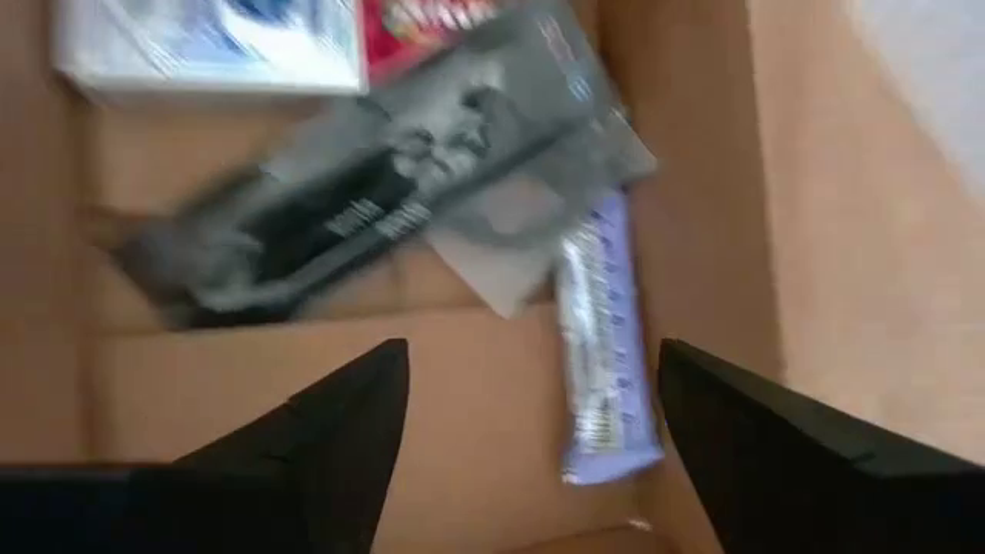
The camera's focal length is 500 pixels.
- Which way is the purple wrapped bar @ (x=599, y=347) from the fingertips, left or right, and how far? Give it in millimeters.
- Right: 35 millimeters
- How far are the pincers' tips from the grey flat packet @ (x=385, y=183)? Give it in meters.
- Approx. 0.115 meters
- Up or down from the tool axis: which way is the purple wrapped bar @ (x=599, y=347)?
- Down
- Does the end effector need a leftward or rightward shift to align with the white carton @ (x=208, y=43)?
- Left
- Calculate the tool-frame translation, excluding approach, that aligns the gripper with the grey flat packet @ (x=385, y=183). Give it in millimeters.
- Left: 52 millimeters and up: 20 millimeters
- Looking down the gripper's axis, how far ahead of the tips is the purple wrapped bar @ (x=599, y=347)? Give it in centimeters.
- Approx. 8.7 centimeters
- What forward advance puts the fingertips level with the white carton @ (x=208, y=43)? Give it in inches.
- Approx. 3.7 inches
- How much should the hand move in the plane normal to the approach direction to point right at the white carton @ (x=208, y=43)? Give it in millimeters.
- Left: 109 millimeters and up: 70 millimeters
